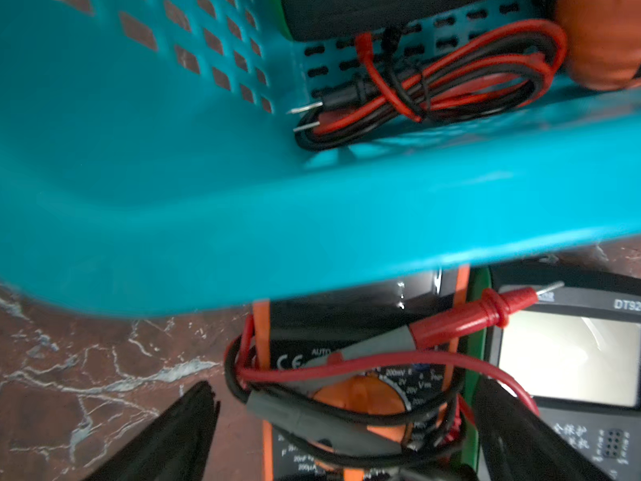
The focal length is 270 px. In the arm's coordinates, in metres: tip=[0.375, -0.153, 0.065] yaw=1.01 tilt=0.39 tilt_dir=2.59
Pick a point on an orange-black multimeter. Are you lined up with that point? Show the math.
Orange-black multimeter: at (360, 392)
Going straight down, the gripper lands at: (345, 391)
Offset right in the picture ≈ 0.005 m
Offset up in the picture ≈ -0.004 m
Picture right, in the arm's axes = (cos(yaw), sin(yaw)) = (cos(1.01), sin(1.01)) = (0.532, 0.847)
Picture up, in the arm's axes = (-sin(yaw), cos(yaw)) = (-0.847, 0.532)
Move = offset right * picture right + offset up * picture up = 0.005 * (0.532, 0.847) + (-0.004) * (-0.847, 0.532) = (0.006, 0.002) m
Goal = tip + move = (0.375, -0.153) + (0.006, 0.002) = (0.381, -0.151) m
Length of the move = sqrt(0.006^2 + 0.002^2) = 0.006 m
Lined up (within 0.02 m)? 0.006 < 0.02, so yes
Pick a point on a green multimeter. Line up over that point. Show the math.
Green multimeter: at (578, 361)
Going straight down, the gripper lands at: (345, 391)
Offset right in the picture ≈ 0.101 m
Offset up in the picture ≈ -0.003 m
Picture right, in the arm's axes = (cos(yaw), sin(yaw)) = (cos(1.01), sin(1.01)) = (0.532, 0.847)
Picture up, in the arm's axes = (-sin(yaw), cos(yaw)) = (-0.847, 0.532)
Move = offset right * picture right + offset up * picture up = 0.101 * (0.532, 0.847) + (-0.003) * (-0.847, 0.532) = (0.056, 0.084) m
Goal = tip + move = (0.375, -0.153) + (0.056, 0.084) = (0.431, -0.069) m
Length of the move = sqrt(0.056^2 + 0.084^2) = 0.101 m
Lined up to begin with (within 0.02 m)? 0.101 >= 0.02, so no
